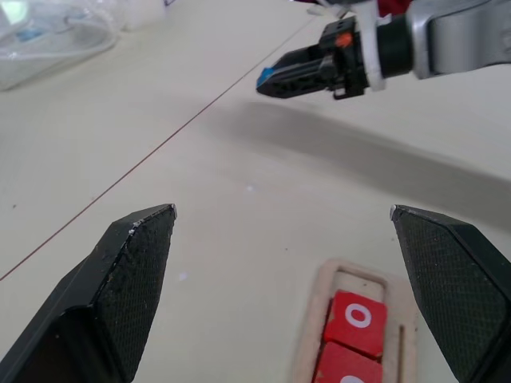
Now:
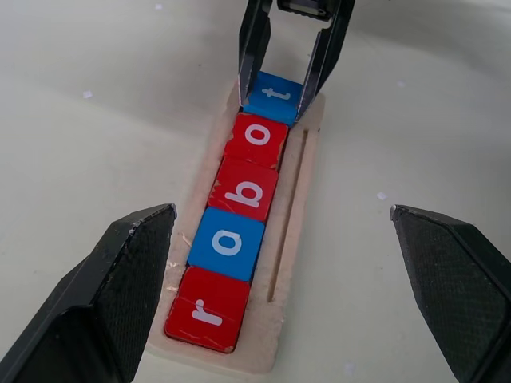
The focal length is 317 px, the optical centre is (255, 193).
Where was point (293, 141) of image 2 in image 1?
[392, 345]
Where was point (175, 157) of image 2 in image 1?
[268, 355]
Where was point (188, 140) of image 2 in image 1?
[282, 334]
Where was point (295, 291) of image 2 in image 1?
out of view
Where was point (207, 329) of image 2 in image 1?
out of view
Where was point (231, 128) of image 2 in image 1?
[327, 325]
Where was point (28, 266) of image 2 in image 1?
out of view
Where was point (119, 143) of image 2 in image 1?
[213, 332]
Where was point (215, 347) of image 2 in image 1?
out of view
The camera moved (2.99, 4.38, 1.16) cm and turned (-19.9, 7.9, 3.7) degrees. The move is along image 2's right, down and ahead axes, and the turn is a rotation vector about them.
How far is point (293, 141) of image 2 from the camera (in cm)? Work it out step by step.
Same point in image 1: (392, 345)
Lens distortion: small
Without the rotation = (392, 345) rotated by (19.9, -7.9, -3.7) degrees = (338, 214)
Shift in y = 214 - 141 = 73 px
Pixels from centre = 214 - 193 = 21 px
Depth = (focal length * move down - pixels from centre * move ahead) / shift = (317 * 4.38 - 21 * 1.16) / 73 = (1388.46 - 24.36) / 73 = 1364.1 / 73 = 18.7 cm
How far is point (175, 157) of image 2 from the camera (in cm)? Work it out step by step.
Same point in image 1: (268, 355)
Lens distortion: small
Without the rotation = (268, 355) rotated by (19.9, -7.9, -3.7) degrees = (231, 233)
Shift in y = 233 - 157 = 76 px
Pixels from centre = 233 - 193 = 40 px
Depth = (focal length * move down - pixels from centre * move ahead) / shift = (317 * 4.38 - 40 * 1.16) / 76 = (1388.46 - 46.4) / 76 = 1342.06 / 76 = 17.7 cm
